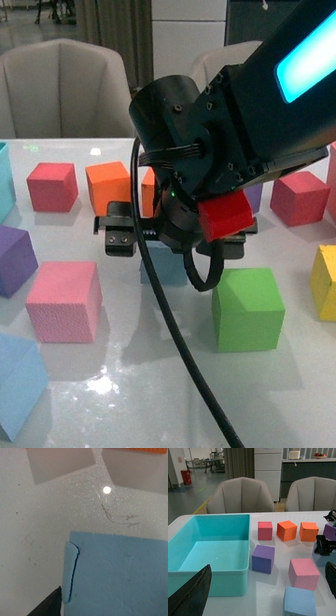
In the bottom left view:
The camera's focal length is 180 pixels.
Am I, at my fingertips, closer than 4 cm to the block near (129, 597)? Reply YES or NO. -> YES
